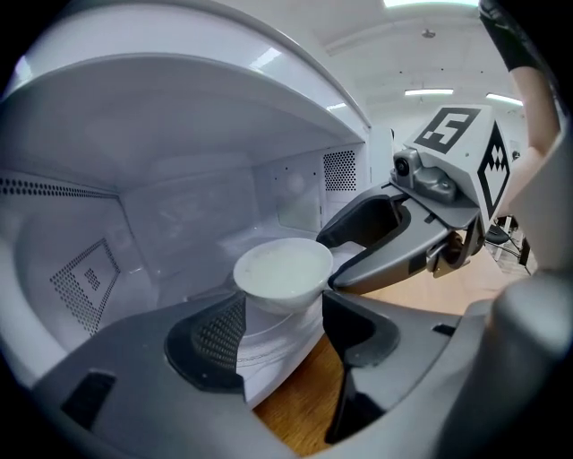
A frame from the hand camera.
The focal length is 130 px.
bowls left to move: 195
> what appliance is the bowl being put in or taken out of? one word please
microwave
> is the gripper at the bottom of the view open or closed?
it's open
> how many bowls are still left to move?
195 bowls
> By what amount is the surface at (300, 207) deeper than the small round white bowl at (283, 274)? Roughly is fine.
15 centimetres
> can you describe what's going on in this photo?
a white bowl is at the opening of a microwave, with grey and black gripper jaws around it. another gripper with black and white square markers reaches in from the right. there's a wooden surface below and a bright white room behind.
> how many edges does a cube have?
a cube has 12 edges.
